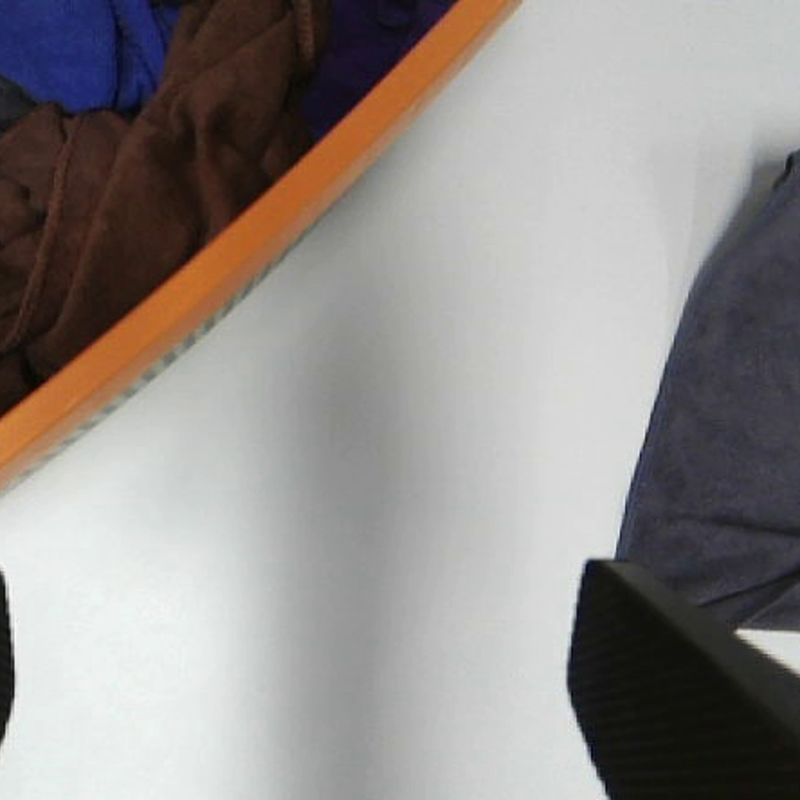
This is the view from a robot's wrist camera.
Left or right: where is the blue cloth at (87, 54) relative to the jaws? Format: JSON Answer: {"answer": "left"}
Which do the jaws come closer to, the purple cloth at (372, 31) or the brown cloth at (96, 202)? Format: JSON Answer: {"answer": "brown cloth"}
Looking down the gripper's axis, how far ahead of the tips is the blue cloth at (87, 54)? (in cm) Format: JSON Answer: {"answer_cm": 26.5}
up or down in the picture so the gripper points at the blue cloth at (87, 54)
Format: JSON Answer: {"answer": "up"}
